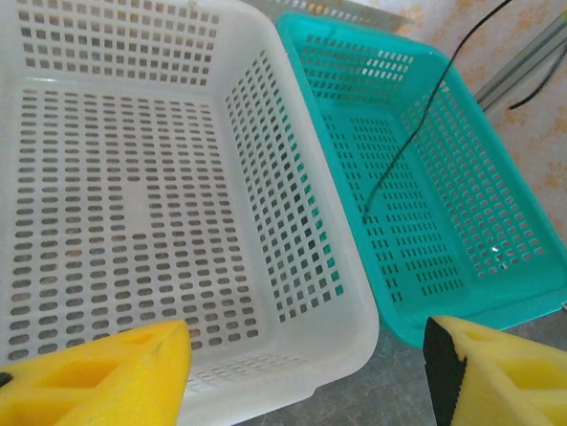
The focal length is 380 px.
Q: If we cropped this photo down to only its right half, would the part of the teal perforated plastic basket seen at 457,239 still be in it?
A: Yes
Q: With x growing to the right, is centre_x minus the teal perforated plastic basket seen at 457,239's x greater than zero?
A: No
